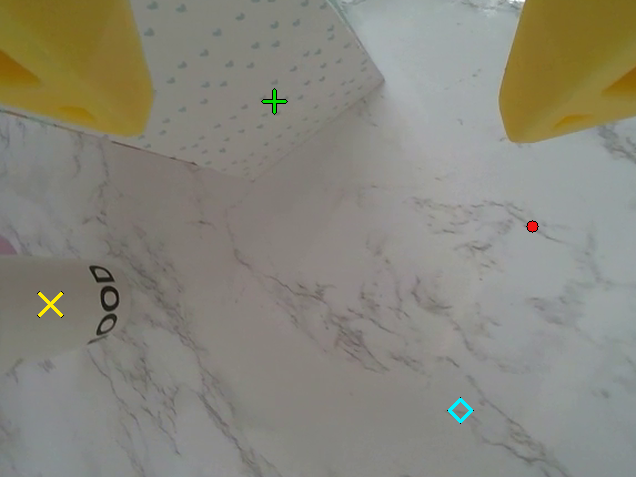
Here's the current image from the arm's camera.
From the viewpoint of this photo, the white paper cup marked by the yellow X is 284 mm away.
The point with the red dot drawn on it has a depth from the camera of 231 mm.
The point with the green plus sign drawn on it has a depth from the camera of 222 mm.
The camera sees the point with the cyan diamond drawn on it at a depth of 245 mm.
